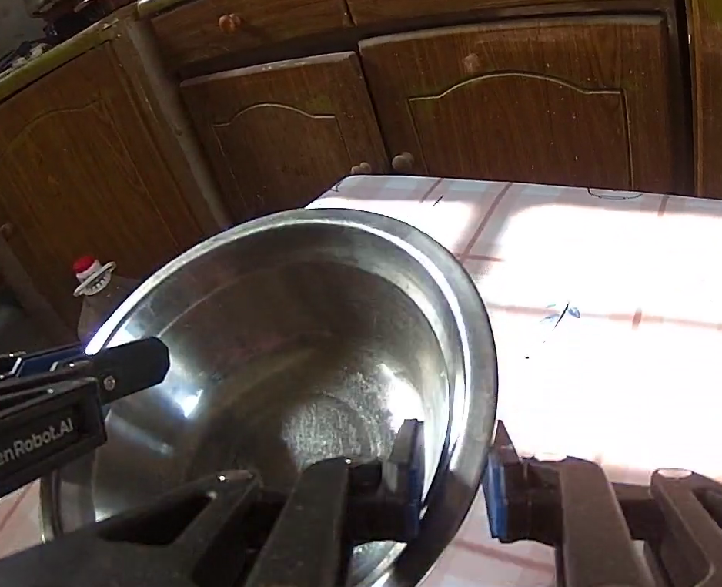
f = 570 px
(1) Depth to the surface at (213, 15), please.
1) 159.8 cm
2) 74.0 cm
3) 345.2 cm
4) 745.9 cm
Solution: 2) 74.0 cm
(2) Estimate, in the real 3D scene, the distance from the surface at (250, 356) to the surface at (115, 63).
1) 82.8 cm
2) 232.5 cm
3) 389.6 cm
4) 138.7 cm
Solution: 1) 82.8 cm
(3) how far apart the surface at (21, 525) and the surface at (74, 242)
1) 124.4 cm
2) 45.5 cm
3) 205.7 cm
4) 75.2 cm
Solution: 4) 75.2 cm
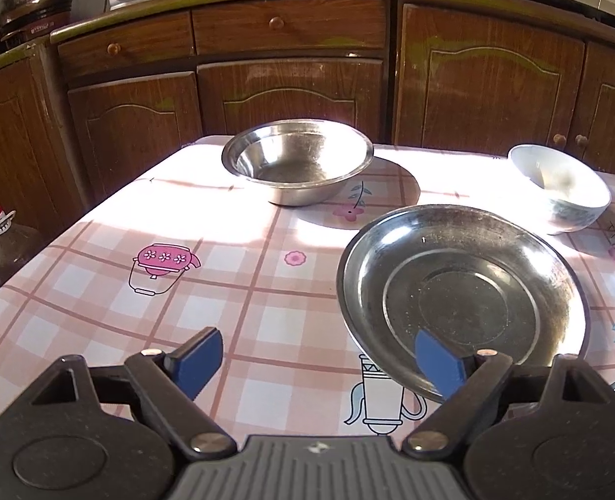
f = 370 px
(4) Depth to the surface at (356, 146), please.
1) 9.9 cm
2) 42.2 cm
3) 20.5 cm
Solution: 2) 42.2 cm
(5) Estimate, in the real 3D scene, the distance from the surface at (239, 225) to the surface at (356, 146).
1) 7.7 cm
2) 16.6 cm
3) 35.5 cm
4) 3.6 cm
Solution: 2) 16.6 cm
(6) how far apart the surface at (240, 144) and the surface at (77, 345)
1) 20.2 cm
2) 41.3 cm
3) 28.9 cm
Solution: 3) 28.9 cm
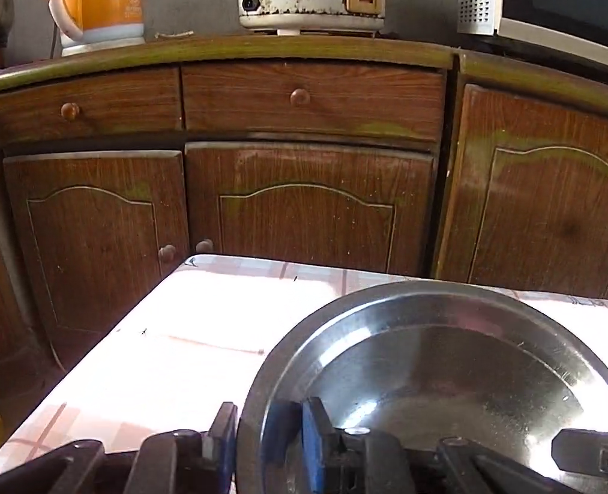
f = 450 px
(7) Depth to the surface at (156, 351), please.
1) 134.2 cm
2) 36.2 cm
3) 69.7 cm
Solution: 2) 36.2 cm
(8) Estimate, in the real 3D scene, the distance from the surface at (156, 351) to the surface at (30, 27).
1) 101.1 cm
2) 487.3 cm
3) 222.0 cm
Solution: 1) 101.1 cm
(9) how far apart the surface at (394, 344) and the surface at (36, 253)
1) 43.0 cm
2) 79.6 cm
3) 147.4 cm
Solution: 2) 79.6 cm
